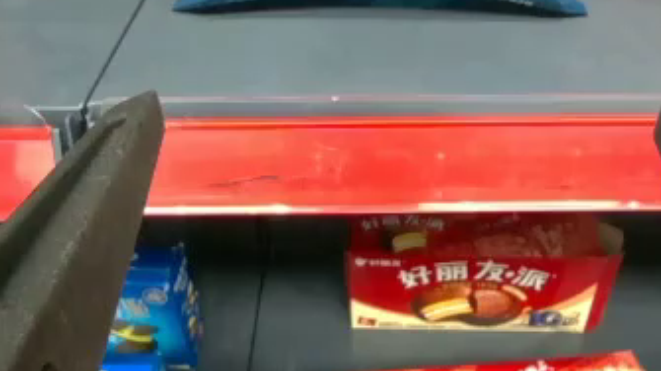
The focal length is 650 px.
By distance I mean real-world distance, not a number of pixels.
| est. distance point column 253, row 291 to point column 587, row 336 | 13.8 inches. |
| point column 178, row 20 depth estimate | 13.0 inches. |
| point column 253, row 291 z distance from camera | 28.2 inches. |
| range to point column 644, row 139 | 10.4 inches. |
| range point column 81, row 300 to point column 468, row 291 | 22.9 inches. |
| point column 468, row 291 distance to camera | 25.2 inches. |
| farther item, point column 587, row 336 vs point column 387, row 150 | Point column 587, row 336. |
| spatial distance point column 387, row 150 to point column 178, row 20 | 5.3 inches. |
